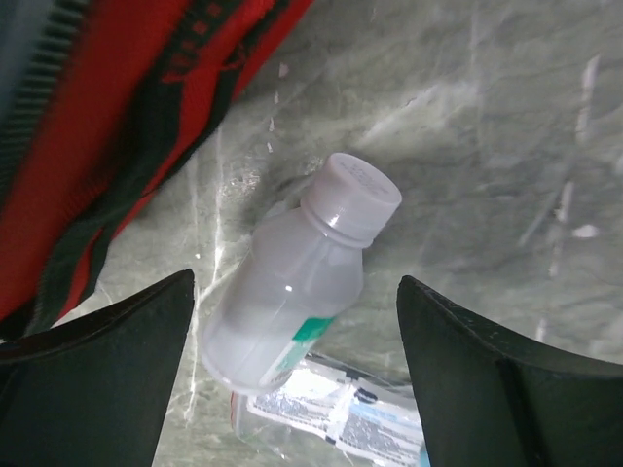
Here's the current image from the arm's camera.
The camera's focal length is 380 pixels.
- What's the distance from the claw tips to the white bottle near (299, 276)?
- My estimate: 2.2 centimetres.
